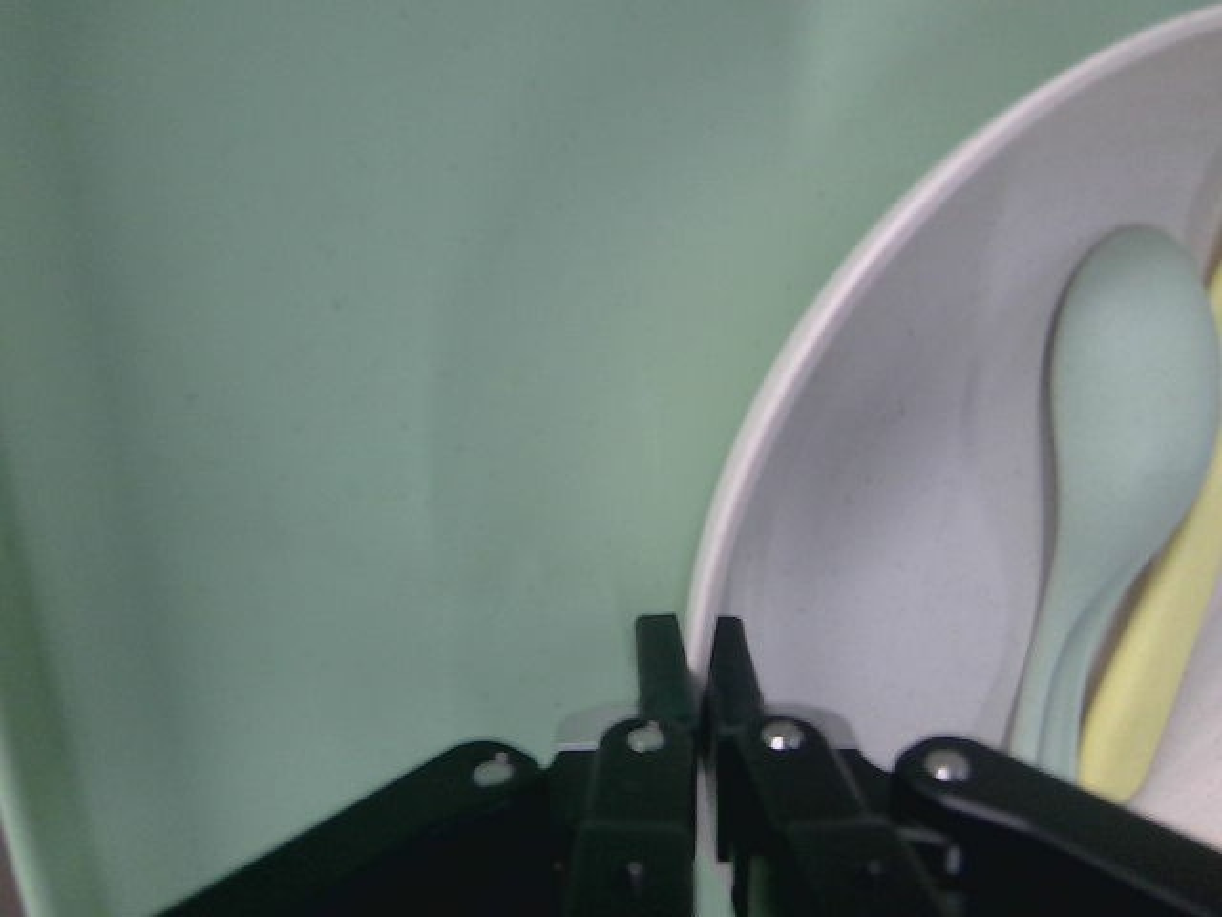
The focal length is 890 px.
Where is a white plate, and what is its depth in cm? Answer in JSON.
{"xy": [875, 543], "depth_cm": 17.9}
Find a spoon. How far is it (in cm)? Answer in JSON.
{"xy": [1135, 344], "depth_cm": 17.6}
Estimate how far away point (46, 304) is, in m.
0.114
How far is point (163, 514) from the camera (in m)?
0.125
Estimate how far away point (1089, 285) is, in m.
0.174
